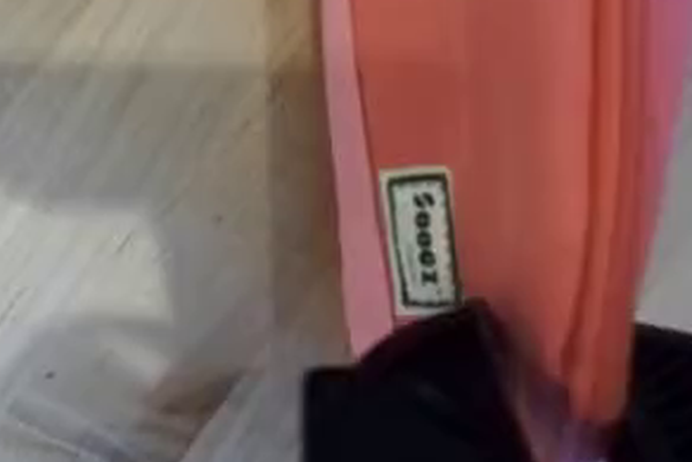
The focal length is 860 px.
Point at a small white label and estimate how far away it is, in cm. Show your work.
Location: (415, 240)
Opposite edges: (390, 244), (453, 238)
Span in pixels = sqrt((453 - 390)^2 + (244 - 238)^2) = 63 px
Physical span: about 1.5 cm
Distance from the camera = focal length * physical span / span in pixels = 860 * 1.5 / 63 = 20.5 cm
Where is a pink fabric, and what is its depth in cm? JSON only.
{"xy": [496, 65], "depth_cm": 18.7}
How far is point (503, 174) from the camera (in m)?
0.187
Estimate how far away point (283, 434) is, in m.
0.247
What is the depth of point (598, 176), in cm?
16.9
